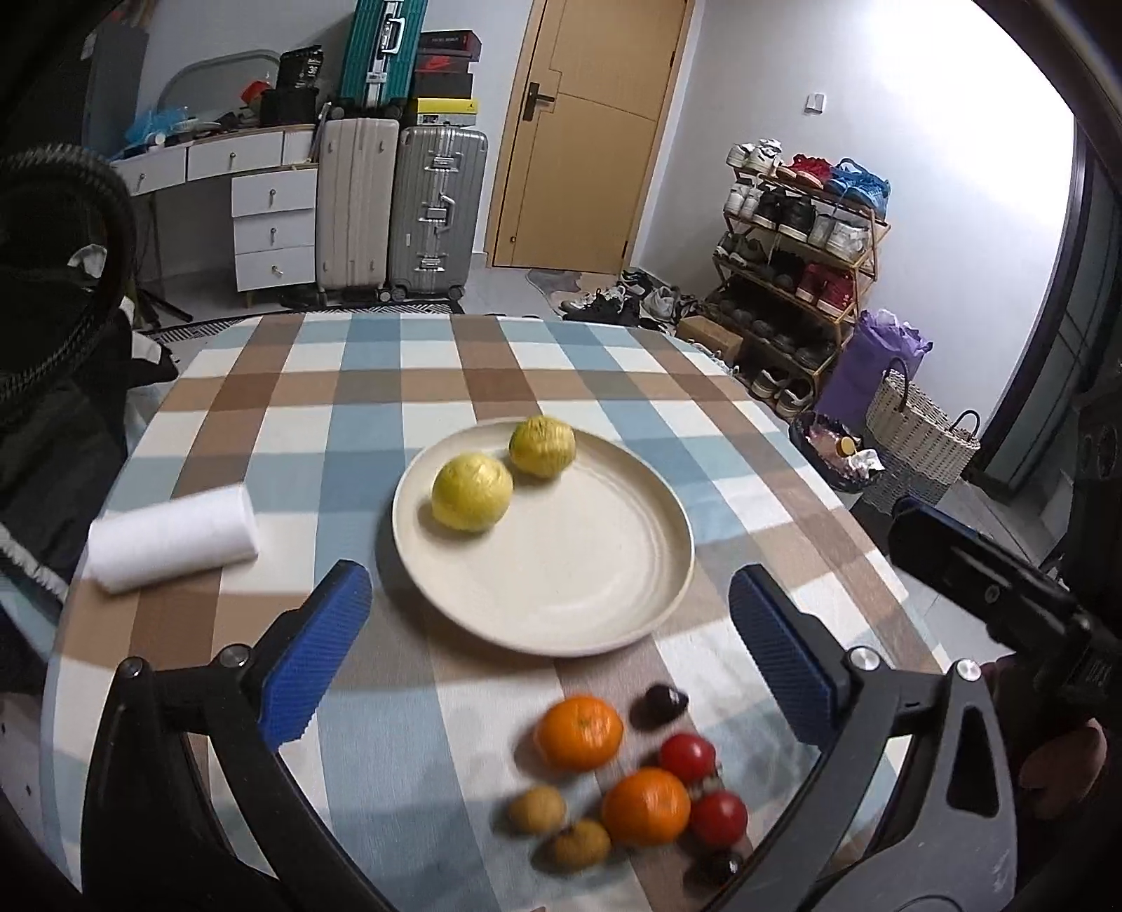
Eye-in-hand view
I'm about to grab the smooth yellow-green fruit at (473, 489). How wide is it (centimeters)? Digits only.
4.7

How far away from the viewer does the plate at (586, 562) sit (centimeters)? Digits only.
27.9

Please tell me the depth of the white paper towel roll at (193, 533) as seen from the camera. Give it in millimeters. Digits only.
184

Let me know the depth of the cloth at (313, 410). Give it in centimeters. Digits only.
34.8

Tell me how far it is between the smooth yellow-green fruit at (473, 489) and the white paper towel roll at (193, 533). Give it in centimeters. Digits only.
17.9

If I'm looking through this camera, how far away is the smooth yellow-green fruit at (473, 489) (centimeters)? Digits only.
25.3

